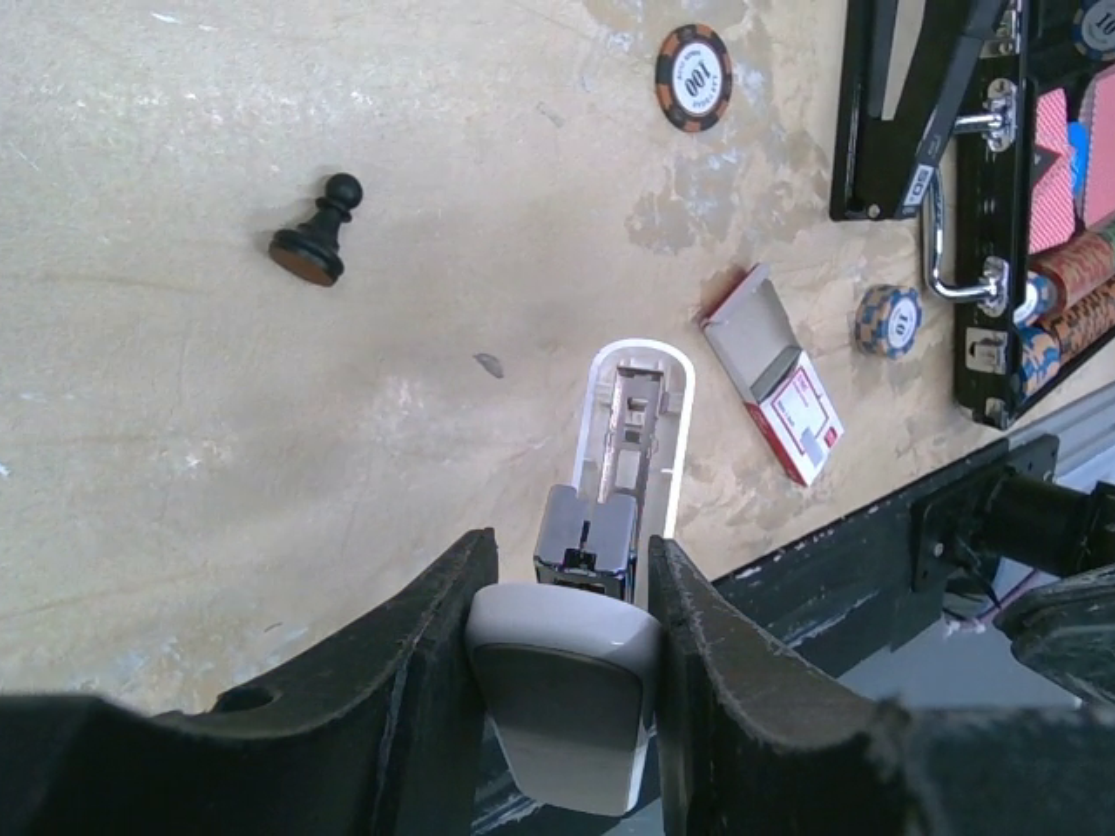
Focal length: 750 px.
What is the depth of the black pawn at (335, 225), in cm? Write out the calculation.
Real span ~ 3.1 cm
Opposite edges: (291, 272), (361, 199)
Span in pixels = sqrt((361 - 291)**2 + (272 - 199)**2) = 101 px
Depth = focal length * real span / span in pixels = 750 * 3.1 / 101 = 23.0 cm
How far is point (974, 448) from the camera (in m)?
0.54
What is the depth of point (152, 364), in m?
0.21
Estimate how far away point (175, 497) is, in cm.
22.2
